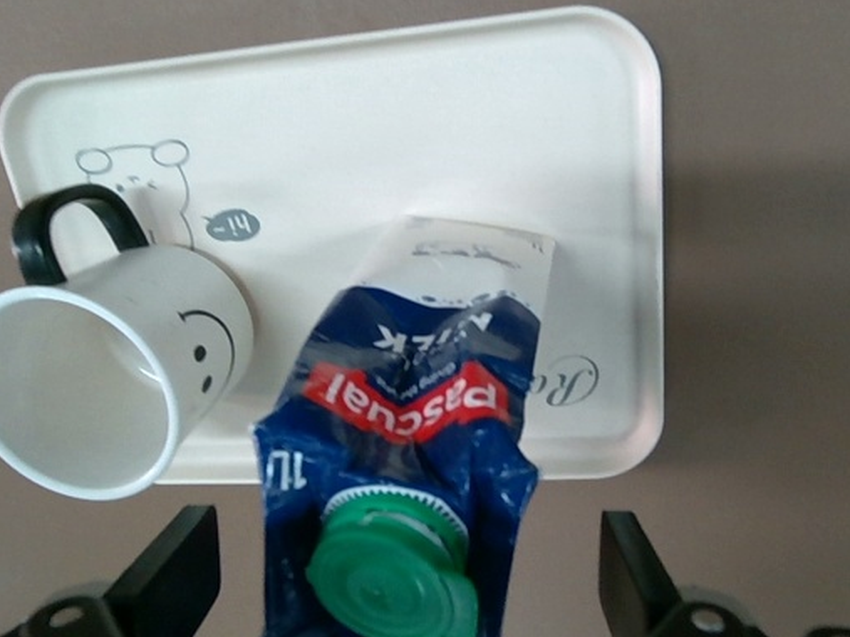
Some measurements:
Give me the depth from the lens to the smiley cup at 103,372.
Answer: 32.6 centimetres.
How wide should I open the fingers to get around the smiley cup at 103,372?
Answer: 8.7 centimetres.
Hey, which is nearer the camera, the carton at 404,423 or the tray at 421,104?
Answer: The carton.
